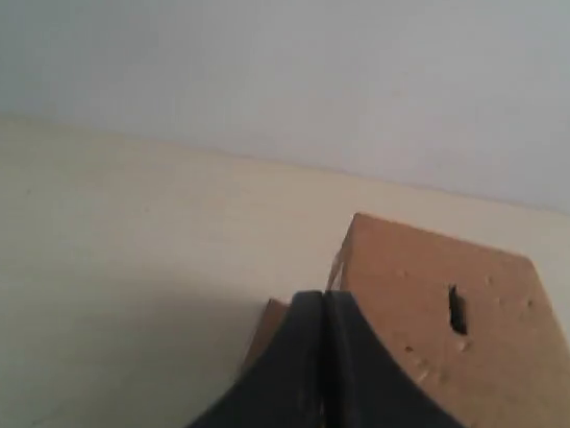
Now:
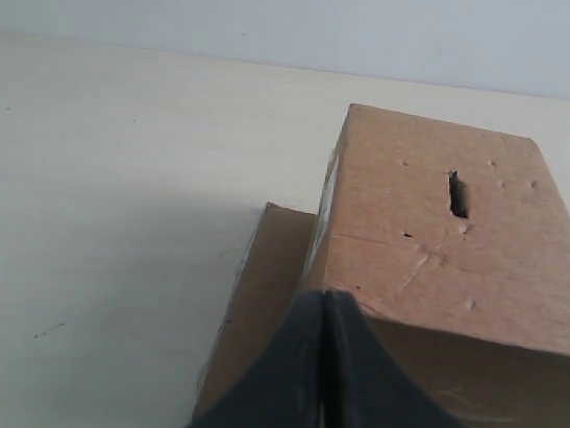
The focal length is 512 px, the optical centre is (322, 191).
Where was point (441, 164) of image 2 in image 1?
[440, 277]
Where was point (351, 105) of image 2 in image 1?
[356, 215]
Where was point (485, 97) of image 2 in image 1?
[481, 206]
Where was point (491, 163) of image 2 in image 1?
[488, 279]
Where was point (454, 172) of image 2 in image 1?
[454, 287]
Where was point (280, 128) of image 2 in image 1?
[286, 227]
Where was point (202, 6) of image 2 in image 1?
[220, 110]
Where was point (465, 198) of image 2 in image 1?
[464, 314]
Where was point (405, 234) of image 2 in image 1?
[407, 347]
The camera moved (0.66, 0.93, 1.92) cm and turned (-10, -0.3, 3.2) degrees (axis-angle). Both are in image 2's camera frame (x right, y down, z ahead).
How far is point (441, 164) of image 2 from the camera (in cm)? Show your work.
Same point in image 1: (440, 277)
Lens distortion: small
Corrected for the turn = (440, 277) rotated by (10, 0.3, -3.2) degrees = (443, 180)
Parallax in y = 180 - 164 = 16 px
Pixels from centre = 180 - 191 = -11 px
Depth = (focal length × move down - pixels from centre × move ahead) / parallax = (512 × 0.93 - (-11) × 1.92) / 16 = (476.16 - (-21.12)) / 16 = 497.28 / 16 = 31.1 cm
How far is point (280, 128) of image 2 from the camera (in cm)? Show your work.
Same point in image 1: (286, 227)
Lens distortion: small
Corrected for the turn = (286, 227) rotated by (10, 0.3, -3.2) degrees = (288, 139)
Parallax in y = 139 - 128 = 11 px
Pixels from centre = 139 - 191 = -52 px
Depth = (focal length × move down - pixels from centre × move ahead) / parallax = (512 × 0.93 - (-52) × 1.92) / 11 = (476.16 - (-99.84)) / 11 = 576 / 11 = 52.4 cm
